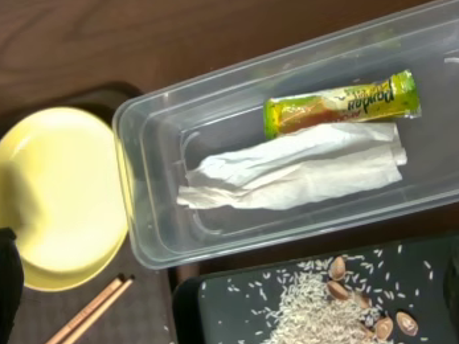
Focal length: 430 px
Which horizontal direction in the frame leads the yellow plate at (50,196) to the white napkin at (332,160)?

right

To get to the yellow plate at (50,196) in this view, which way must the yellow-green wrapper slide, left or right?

left

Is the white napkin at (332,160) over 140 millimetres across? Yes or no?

no

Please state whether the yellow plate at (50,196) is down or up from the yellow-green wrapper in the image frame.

down

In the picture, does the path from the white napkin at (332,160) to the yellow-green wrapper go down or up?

up

